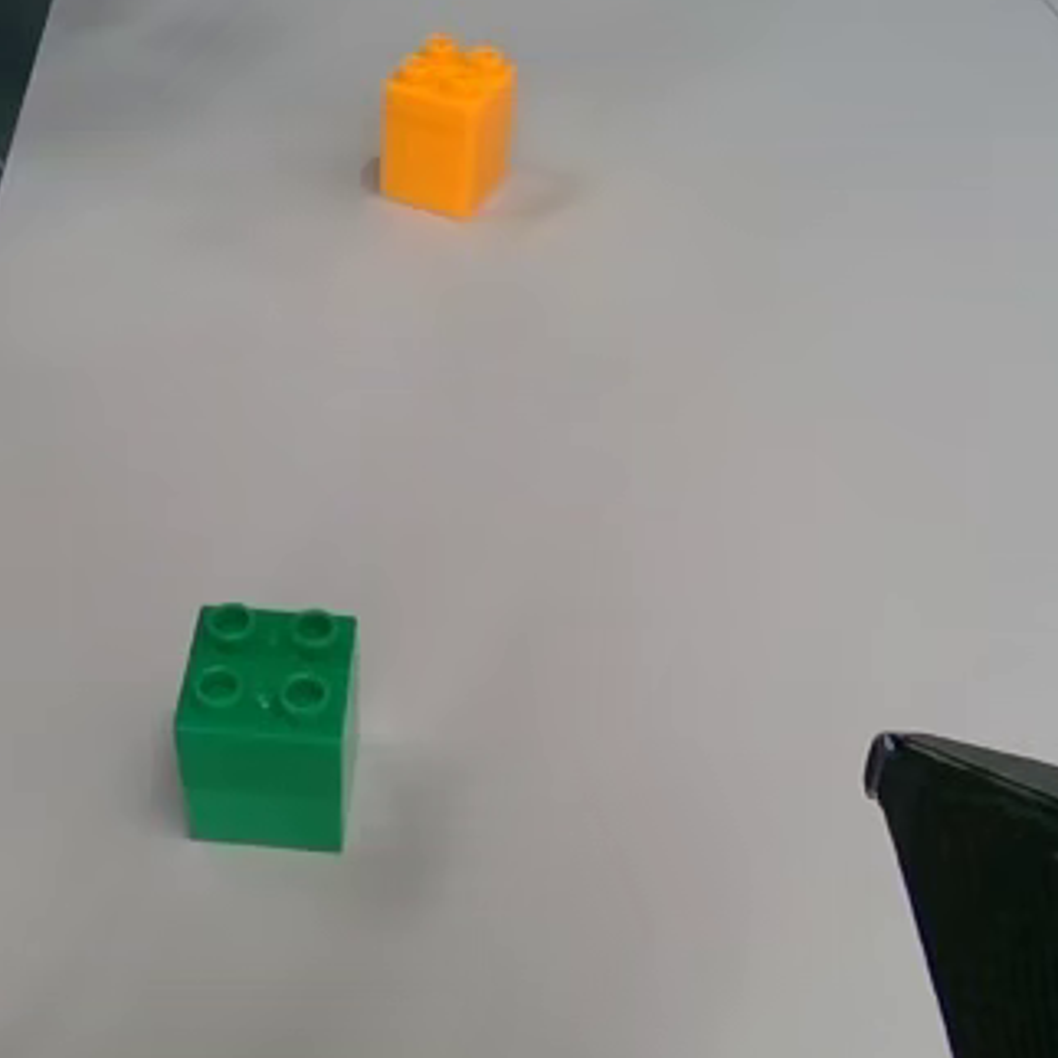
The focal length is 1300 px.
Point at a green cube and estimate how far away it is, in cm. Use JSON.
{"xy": [263, 728], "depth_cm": 22.5}
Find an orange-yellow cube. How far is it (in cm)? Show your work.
Position in the image: (443, 99)
Endpoints: (443, 211), (452, 44)
Size in the image = sqrt((452 - 443)^2 + (211 - 44)^2) = 167 px
Real size ≈ 4.9 cm
Depth = focal length * real size / size in the image = 1300 * 4.9 / 167 = 38.1 cm
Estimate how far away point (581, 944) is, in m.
0.24
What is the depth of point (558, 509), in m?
0.31
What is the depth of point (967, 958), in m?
0.09
